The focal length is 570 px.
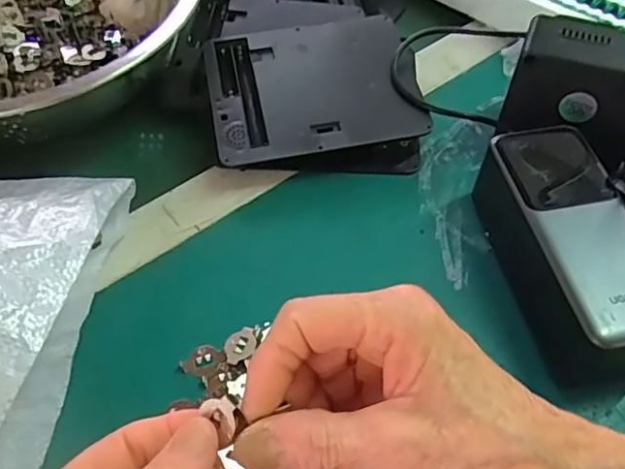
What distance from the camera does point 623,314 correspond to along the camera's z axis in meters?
0.250

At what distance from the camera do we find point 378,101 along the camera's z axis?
367mm

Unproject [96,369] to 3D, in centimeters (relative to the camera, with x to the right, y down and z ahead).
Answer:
(-10.9, 6.8, 28.7)

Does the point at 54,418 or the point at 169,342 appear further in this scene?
the point at 169,342

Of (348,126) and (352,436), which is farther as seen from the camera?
(348,126)

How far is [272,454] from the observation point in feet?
0.648

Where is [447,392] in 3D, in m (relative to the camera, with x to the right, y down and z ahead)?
(0.044, 0.052, 0.189)

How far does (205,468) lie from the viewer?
0.640ft

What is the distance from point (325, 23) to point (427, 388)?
0.979ft

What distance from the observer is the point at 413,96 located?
367 mm

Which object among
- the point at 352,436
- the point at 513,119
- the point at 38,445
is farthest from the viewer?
the point at 513,119

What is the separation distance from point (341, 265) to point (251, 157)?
8.5 cm

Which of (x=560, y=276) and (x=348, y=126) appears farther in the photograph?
(x=348, y=126)

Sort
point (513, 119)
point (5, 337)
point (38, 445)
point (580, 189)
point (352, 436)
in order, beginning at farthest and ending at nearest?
point (513, 119) > point (580, 189) > point (38, 445) > point (5, 337) > point (352, 436)

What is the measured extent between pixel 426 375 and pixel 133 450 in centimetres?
11.1

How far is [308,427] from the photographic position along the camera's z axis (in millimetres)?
194

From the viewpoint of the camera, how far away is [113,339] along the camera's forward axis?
29.5cm

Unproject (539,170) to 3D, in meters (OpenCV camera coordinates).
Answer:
(0.119, -0.034, 0.301)

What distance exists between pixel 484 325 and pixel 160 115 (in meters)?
0.254

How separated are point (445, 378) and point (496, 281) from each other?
144 millimetres

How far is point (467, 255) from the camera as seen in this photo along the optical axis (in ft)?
1.081

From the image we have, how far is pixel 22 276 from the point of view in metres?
0.254

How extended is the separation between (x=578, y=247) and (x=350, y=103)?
0.166m
